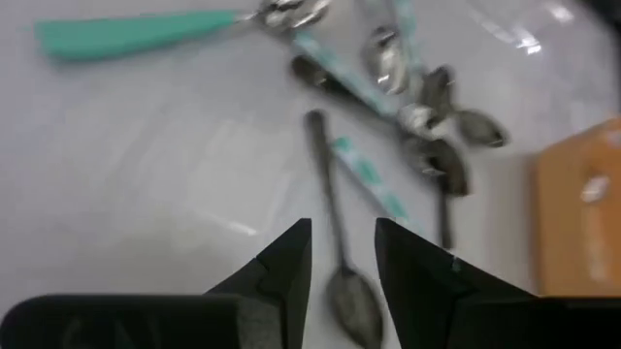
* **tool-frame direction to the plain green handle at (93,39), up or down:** up
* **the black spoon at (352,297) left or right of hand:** right
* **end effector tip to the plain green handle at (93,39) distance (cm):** 17.2
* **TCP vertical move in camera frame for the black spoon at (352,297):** down
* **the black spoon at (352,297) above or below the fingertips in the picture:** below
